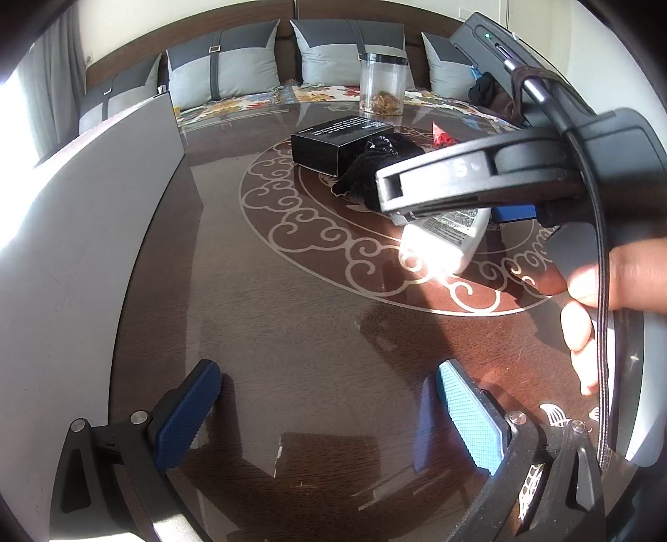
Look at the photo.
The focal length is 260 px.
How far does the camera sit from point (162, 272)? In inches, please. No need to be exact. Just the number.
Answer: 6
Tell me the distance from the viewpoint to point (436, 392). In inches, please. No need to be exact. Just the number.
Answer: 4
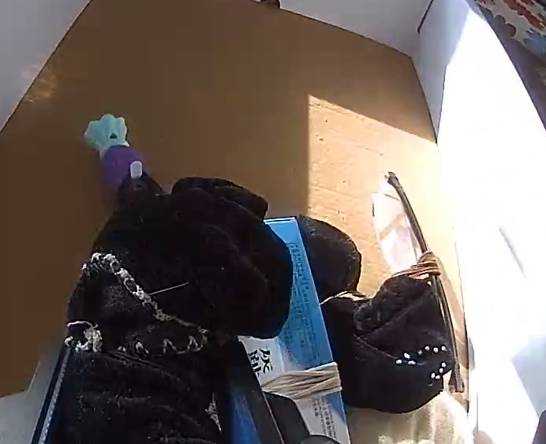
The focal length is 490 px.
How far does the camera sit from point (461, 62)? In inches, please. No need to be exact. Just the number.
Answer: 14
Tell me the distance from the viewpoint to point (29, 15). In inches, please. No need to be exact. Just the number.
Answer: 9
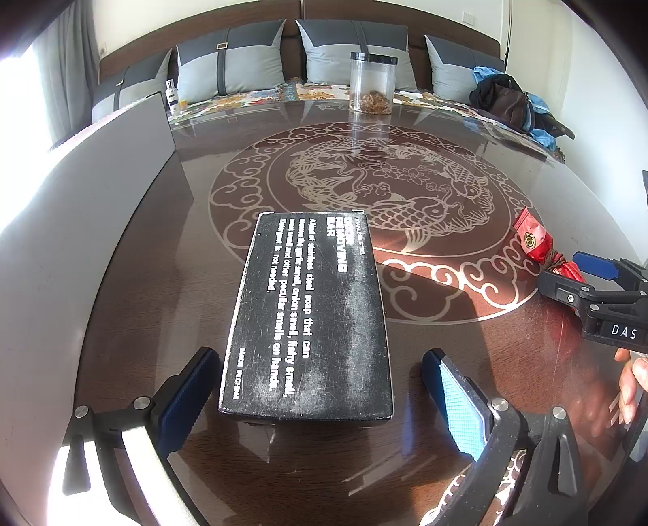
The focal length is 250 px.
How far does the camera sit from point (259, 121)? In inches, please. No need to be exact. Just the number.
Answer: 13
Tell me the distance from the viewpoint to point (444, 181). In inches, please. No need to be exact. Just the number.
Answer: 9
